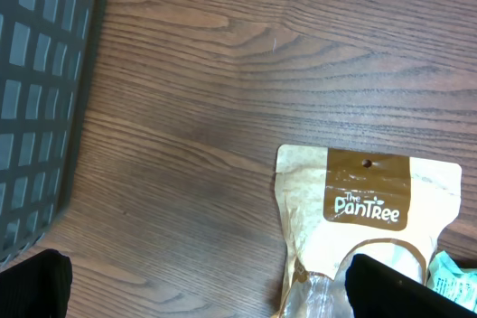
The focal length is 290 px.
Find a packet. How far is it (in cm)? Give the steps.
Pixel: (369, 203)
Edge pixels: (283, 234), (437, 243)
Size in the image = sqrt((437 - 283)^2 + (243 - 234)^2) = 154 px
Actual size ≈ 13.2 cm
Depth = focal length * actual size / size in the image = 290 * 13.2 / 154 = 24.9 cm
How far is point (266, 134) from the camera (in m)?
0.282
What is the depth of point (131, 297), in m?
0.330
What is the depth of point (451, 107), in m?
0.249
